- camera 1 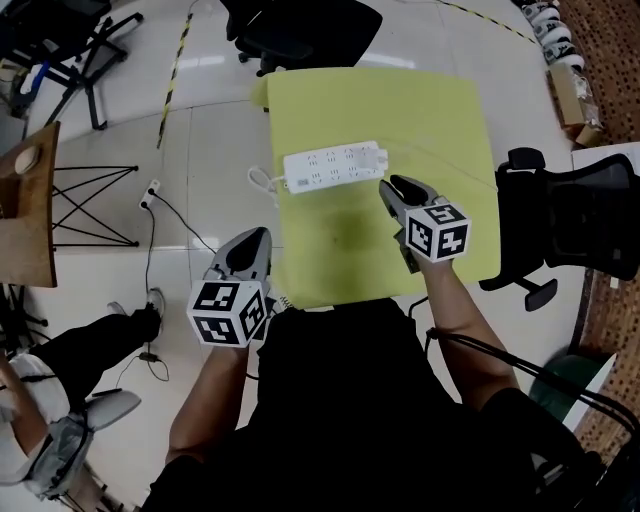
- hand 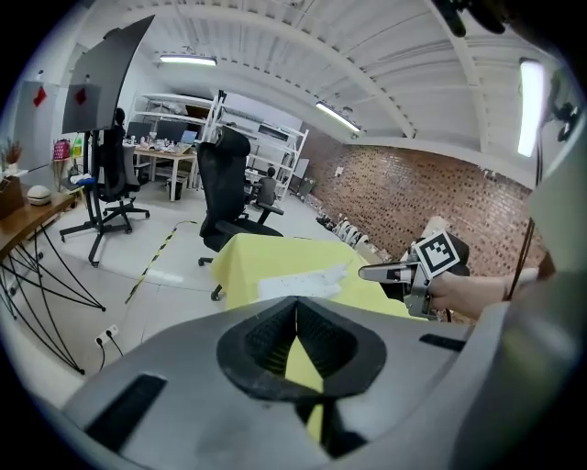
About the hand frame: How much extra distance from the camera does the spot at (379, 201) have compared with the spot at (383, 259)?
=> The spot at (379, 201) is 63 cm farther back.
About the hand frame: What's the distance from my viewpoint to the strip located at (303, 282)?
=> The camera is 34 cm from the strip located at (303, 282).
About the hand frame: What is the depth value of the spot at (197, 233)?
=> Somewhere near 146 cm.
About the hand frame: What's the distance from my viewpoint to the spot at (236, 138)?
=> The camera is 75 cm from the spot at (236, 138).
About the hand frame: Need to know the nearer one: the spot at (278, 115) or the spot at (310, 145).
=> The spot at (278, 115), I think.
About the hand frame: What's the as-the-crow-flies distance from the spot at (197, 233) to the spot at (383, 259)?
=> Just about 275 cm.
